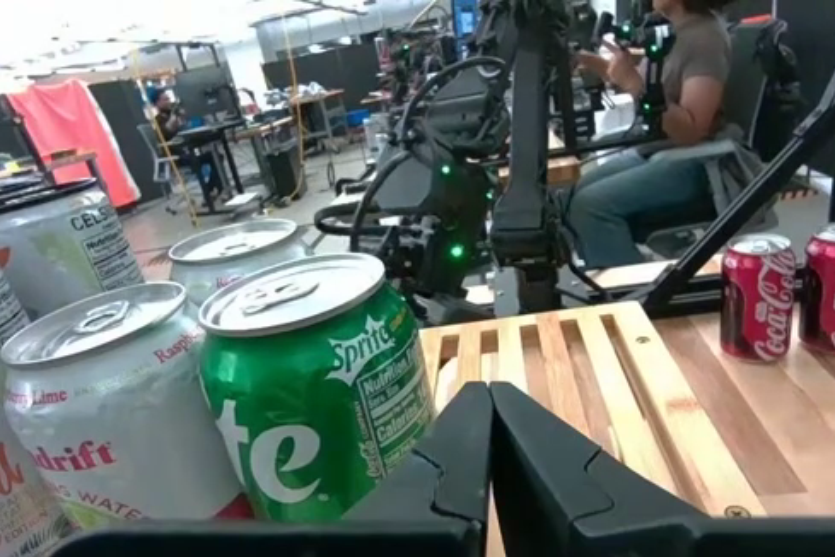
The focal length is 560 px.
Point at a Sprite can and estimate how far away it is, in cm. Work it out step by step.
Pixel: (318, 402)
Opposite edges: (219, 426), (421, 344)
Span in the image = sqrt((421 - 219)^2 + (426 - 344)^2) = 218 px
Physical span: about 5.9 cm
Distance = focal length * physical span / span in the image = 560 * 5.9 / 218 = 15.2 cm
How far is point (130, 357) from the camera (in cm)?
14.8
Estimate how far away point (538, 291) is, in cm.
69.9
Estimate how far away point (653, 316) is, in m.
0.699
